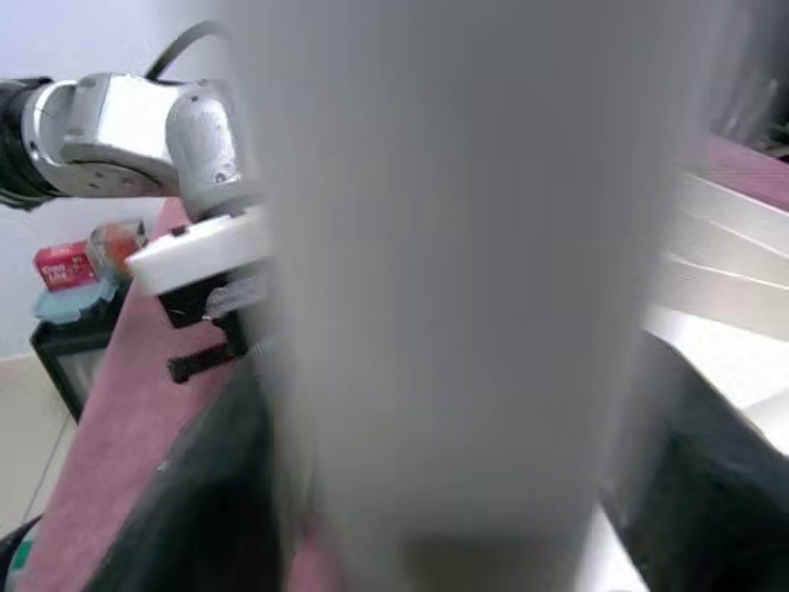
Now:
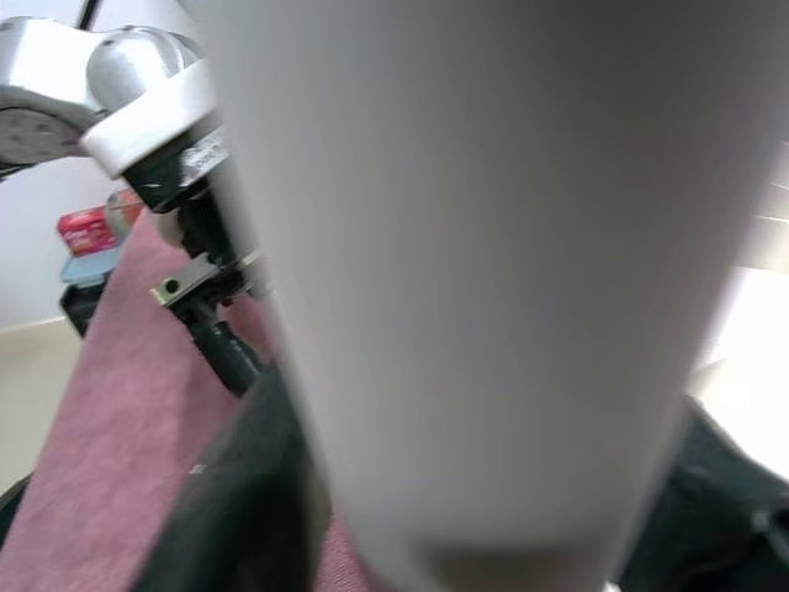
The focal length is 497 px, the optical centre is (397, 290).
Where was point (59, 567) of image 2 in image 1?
out of view
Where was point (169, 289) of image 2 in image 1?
moved
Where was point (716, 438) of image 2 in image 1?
on the gripper
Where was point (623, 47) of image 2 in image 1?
out of view
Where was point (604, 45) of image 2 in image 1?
out of view
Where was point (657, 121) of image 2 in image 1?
out of view
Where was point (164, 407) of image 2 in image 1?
hidden
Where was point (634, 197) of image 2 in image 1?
out of view
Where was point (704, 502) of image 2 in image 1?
on the gripper
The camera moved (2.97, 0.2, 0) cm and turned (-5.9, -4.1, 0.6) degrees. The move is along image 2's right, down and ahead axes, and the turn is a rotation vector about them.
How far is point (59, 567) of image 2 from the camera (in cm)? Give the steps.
Match in image 1: out of view, so can't triangulate
Estimated depth ≈ 21.4 cm
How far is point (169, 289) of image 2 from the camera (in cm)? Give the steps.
Match in image 1: it moved, so can't triangulate
Estimated depth ≈ 20.3 cm
